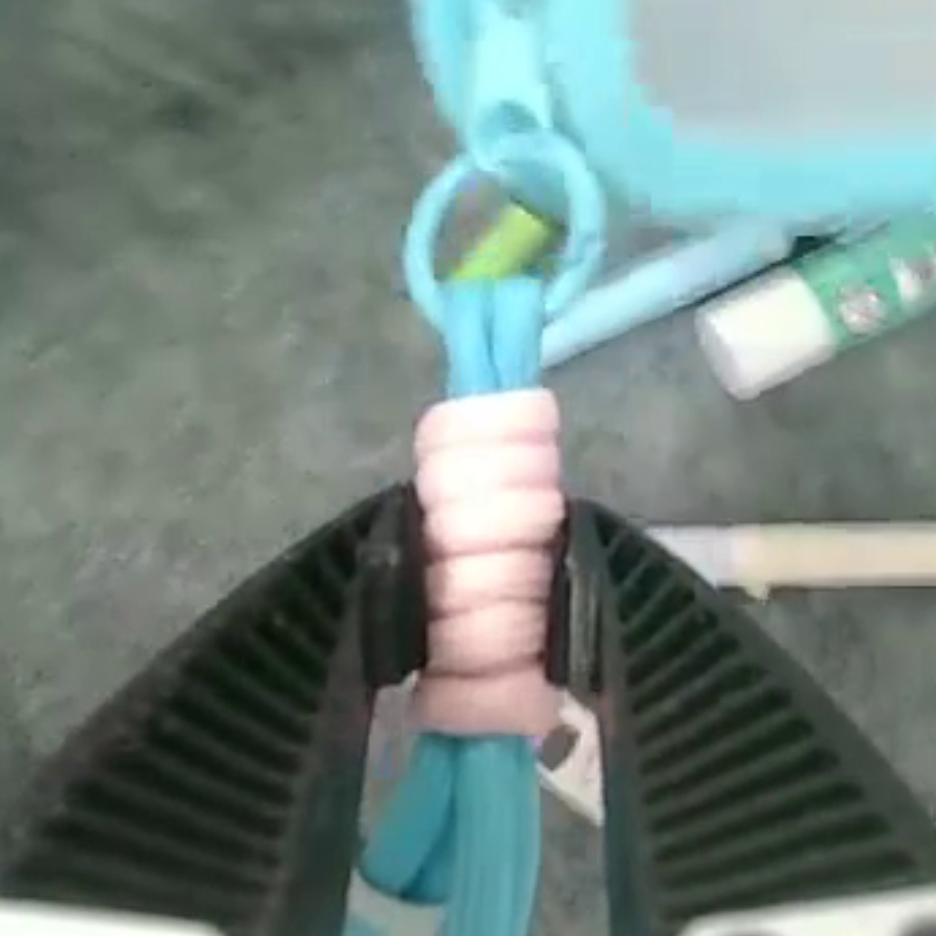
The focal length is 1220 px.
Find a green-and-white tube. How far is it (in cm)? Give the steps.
Pixel: (896, 294)
Edge pixels: (865, 239), (905, 322)
Apparent size = √((905 - 865)² + (322 - 239)²) = 92 px
Real size ≈ 1.9 cm
Depth = focal length × real size / apparent size = 1220 × 1.9 / 92 = 25.2 cm
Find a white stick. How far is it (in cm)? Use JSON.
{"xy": [842, 557], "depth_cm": 26.6}
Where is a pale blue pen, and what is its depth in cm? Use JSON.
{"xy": [666, 275], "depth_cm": 25.8}
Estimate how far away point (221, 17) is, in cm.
24.5
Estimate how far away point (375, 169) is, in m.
0.251
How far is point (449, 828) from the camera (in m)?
0.129
